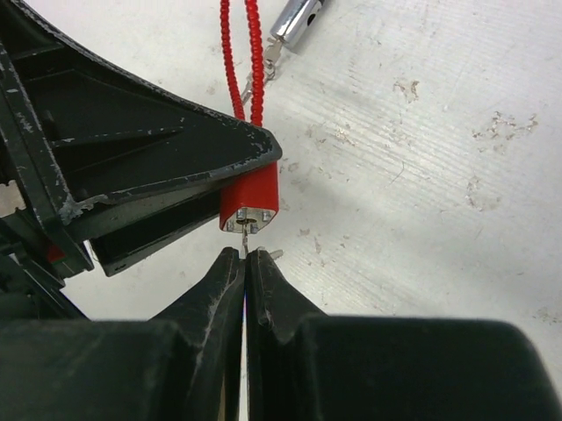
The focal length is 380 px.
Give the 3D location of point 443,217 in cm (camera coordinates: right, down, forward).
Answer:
(11.6, 0.5, 28.3)

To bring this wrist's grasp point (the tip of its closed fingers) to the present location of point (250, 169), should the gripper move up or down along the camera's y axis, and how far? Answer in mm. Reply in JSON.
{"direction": "up", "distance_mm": 33}

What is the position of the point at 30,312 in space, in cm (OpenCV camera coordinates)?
(-29.3, 12.0, 42.1)

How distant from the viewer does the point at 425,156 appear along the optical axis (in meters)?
0.287

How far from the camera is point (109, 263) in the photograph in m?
0.153

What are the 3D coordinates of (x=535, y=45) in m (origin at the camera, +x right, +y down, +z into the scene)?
(0.168, -0.110, 0.262)

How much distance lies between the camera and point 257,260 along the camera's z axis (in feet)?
0.415

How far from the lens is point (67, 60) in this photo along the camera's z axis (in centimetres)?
12.6

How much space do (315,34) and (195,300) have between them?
285 mm

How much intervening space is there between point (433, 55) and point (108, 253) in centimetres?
26.0

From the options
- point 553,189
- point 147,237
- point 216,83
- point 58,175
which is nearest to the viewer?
point 58,175

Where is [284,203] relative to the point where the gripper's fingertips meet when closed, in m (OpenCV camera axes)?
(0.017, -0.024, 0.178)

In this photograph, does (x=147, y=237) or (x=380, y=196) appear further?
(x=380, y=196)

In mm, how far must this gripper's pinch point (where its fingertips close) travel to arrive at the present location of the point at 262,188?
28

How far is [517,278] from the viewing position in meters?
0.267

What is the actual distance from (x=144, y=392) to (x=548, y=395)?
0.112ft

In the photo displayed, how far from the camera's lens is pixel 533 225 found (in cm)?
26.3

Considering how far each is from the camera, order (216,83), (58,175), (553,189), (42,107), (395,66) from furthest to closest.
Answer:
(216,83) → (395,66) → (553,189) → (42,107) → (58,175)

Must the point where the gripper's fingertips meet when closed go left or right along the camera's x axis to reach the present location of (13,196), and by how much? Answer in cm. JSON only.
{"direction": "left", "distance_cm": 5.5}

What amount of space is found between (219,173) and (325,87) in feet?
0.685

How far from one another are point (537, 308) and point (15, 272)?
533mm

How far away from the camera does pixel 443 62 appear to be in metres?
0.282

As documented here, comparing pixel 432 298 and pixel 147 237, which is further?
pixel 432 298

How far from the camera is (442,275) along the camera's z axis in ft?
0.930

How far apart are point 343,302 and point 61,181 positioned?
251 millimetres

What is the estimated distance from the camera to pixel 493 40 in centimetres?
27.1

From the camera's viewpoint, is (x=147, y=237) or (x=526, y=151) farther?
(x=526, y=151)
